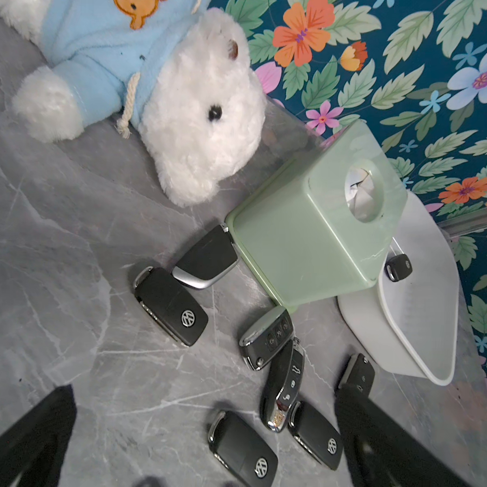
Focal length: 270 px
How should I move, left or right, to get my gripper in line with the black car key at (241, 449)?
Right.

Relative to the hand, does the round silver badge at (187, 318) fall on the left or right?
Left.

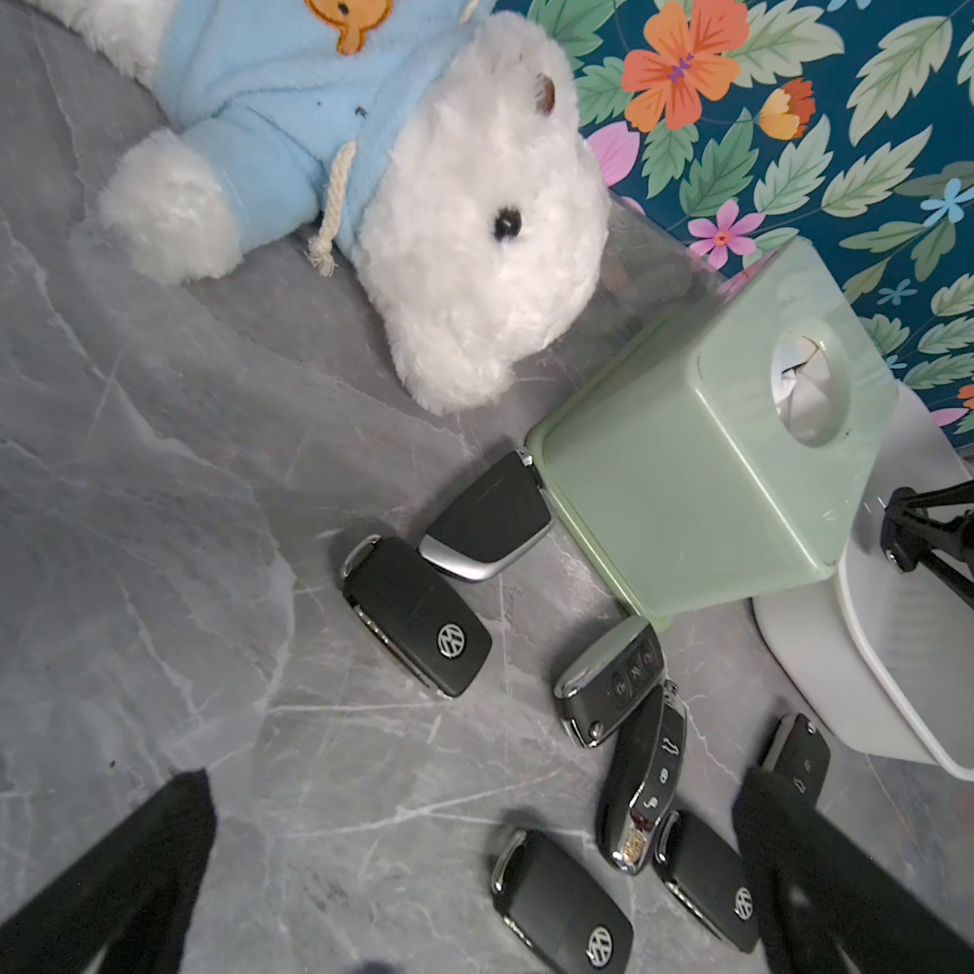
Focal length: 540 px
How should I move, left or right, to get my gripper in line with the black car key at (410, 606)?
Left.

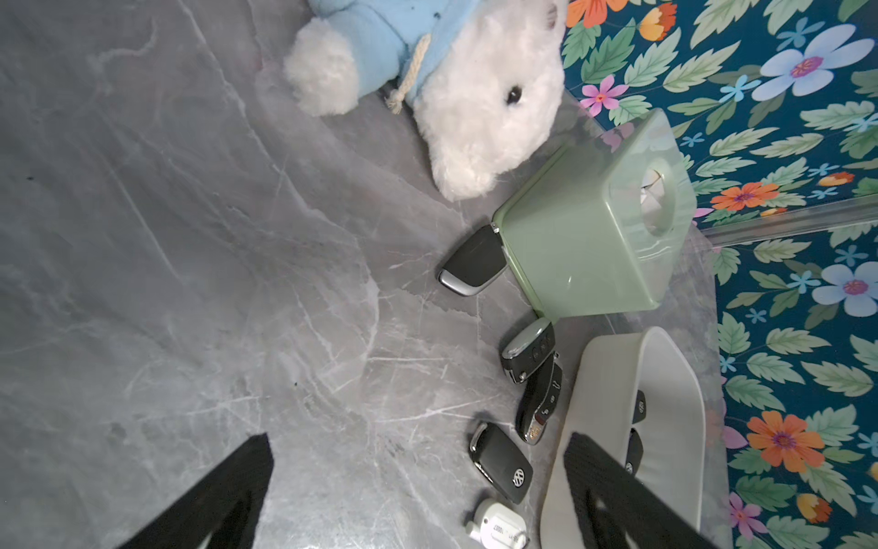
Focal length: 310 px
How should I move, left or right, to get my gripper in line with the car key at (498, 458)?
Right.

